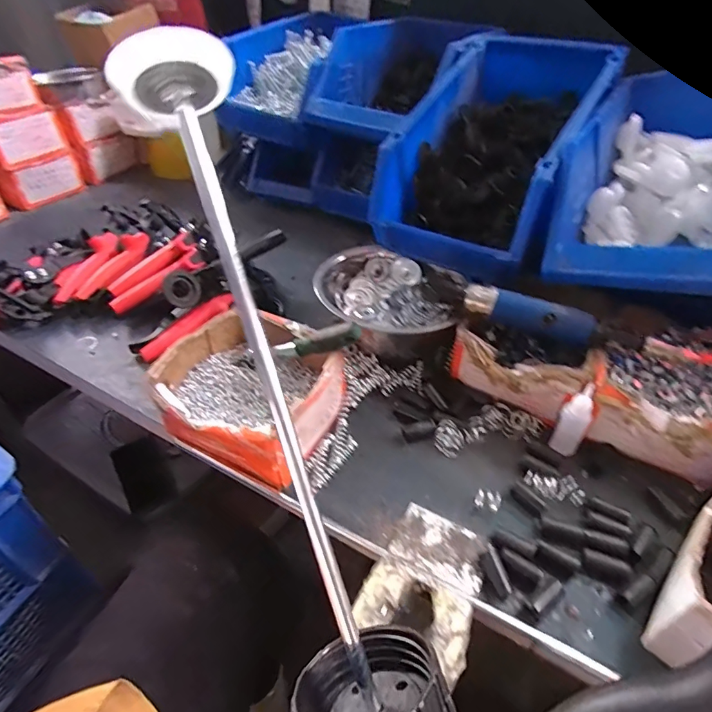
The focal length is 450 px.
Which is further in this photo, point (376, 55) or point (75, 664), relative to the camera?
point (376, 55)

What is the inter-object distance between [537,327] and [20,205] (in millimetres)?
935

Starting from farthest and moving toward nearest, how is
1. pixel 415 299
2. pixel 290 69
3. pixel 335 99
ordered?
pixel 290 69
pixel 335 99
pixel 415 299

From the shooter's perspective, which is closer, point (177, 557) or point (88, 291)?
point (177, 557)

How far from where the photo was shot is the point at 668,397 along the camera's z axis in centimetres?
44.3

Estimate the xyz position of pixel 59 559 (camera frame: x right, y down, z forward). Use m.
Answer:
(-0.422, 0.290, 0.639)

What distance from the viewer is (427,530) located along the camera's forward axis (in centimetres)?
37.9

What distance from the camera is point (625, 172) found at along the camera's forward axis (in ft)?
1.768

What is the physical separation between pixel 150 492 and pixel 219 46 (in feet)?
2.730

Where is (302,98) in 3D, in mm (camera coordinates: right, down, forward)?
(-83, -397, 693)

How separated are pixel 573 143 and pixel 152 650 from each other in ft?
2.100

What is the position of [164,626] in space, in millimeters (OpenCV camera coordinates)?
(-173, 244, 405)

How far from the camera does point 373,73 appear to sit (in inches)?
30.55

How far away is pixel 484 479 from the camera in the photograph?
424 mm

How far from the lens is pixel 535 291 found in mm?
484

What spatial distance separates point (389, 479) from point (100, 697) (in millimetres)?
292

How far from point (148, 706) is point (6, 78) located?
93.6 cm

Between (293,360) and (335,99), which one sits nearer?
(293,360)

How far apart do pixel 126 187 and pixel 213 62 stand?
3.028 feet

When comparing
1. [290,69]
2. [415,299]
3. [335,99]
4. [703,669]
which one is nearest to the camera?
[703,669]

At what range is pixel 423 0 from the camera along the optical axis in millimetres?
854

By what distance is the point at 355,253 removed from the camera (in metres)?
0.587

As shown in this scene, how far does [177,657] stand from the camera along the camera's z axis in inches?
15.13
